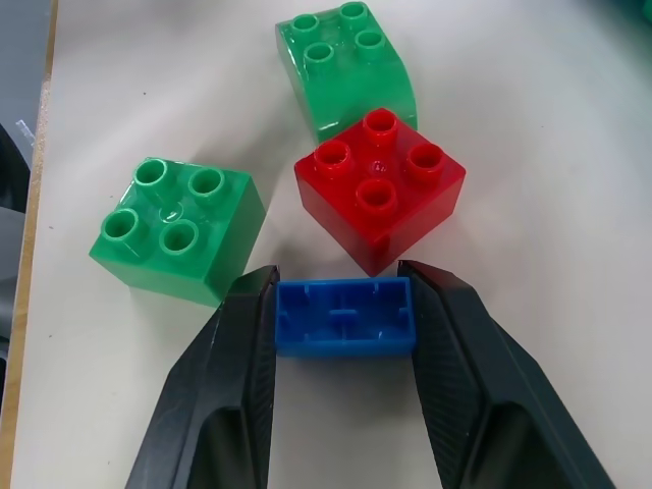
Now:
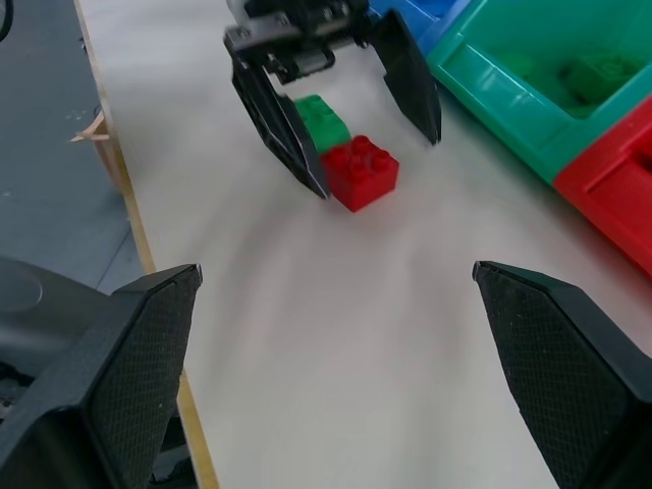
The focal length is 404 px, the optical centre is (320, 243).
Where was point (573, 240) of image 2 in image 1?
out of view
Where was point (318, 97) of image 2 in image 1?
[368, 7]
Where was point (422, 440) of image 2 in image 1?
out of view
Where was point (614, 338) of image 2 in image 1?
on the gripper
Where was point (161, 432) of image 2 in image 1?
on the gripper
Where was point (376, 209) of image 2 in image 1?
[446, 242]
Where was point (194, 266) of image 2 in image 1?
on the gripper
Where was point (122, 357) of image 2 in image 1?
on the gripper
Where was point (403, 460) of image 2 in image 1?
out of view
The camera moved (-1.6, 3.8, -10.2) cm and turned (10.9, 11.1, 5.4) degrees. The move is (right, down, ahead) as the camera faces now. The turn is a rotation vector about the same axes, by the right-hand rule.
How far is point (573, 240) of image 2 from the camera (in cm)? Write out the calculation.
In image 1: out of view, so can't triangulate
Depth by eye ≈ 20.0 cm
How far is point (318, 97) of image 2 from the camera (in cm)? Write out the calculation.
In image 1: (368, 7)
Lens distortion: small
Without the rotation = (368, 7) rotated by (-10.9, -11.1, -5.4) degrees = (271, 101)
Disparity in x = 271 - 318 = -47 px
Pixels from centre = 271 - 320 = -49 px
Depth = (focal length × move right - pixels from centre × move ahead) / disparity = (404 × (-1.6) - (-49) × (-10.2)) / (-47) = (-646.4 - 499.8) / (-47) = -1146.2 / (-47) = 24.4 cm
